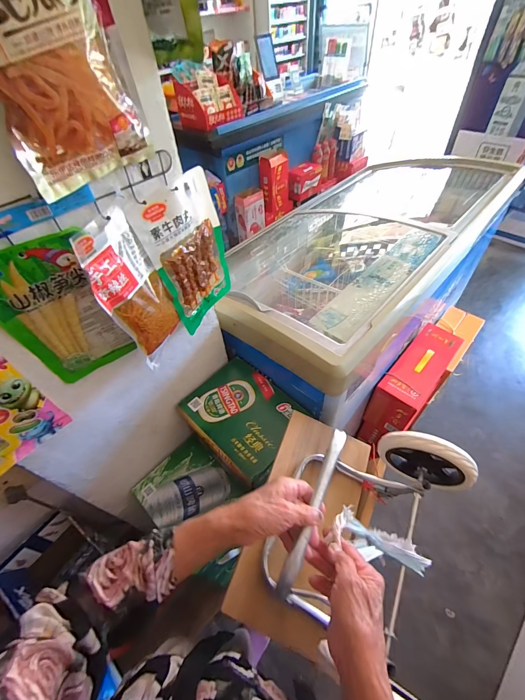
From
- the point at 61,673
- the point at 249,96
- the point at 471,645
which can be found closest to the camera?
the point at 61,673

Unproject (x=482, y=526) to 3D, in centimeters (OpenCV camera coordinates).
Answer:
(84.7, 67.7, 117.2)

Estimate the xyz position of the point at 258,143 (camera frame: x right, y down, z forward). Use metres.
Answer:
(-0.031, -1.545, 2.277)

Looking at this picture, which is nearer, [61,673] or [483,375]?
[61,673]

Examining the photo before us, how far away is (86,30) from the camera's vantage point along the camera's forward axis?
31.2cm

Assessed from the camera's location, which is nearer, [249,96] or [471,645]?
[471,645]

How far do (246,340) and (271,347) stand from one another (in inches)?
3.07

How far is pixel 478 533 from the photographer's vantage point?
1.16m

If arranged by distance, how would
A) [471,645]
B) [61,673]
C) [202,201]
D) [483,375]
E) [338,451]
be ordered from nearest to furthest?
[61,673]
[338,451]
[202,201]
[471,645]
[483,375]

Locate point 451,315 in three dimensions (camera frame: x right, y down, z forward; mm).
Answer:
(807, -148, 1300)

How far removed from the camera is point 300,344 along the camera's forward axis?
656 millimetres

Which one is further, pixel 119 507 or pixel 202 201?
pixel 119 507

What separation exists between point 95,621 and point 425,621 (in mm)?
1213

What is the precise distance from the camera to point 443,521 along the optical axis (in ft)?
3.96

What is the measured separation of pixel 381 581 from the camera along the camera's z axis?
0.33 metres

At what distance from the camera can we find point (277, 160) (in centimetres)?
239.3

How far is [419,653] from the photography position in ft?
3.23

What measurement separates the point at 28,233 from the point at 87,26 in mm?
232

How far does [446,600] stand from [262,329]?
3.822ft

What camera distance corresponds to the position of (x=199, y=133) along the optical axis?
78.00 inches

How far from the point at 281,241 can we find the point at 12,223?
2.999 ft

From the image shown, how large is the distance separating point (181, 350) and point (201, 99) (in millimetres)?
2035

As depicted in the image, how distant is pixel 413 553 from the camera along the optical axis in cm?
43.9
